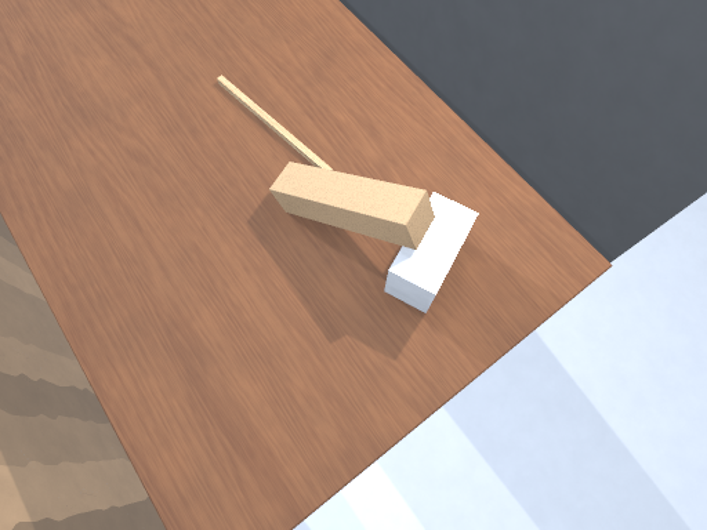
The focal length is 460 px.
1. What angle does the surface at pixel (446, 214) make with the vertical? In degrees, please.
90 degrees
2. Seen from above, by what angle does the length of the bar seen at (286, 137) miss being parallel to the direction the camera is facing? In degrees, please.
46 degrees
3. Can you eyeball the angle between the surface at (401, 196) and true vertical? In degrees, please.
67 degrees
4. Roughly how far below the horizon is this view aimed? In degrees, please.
68 degrees
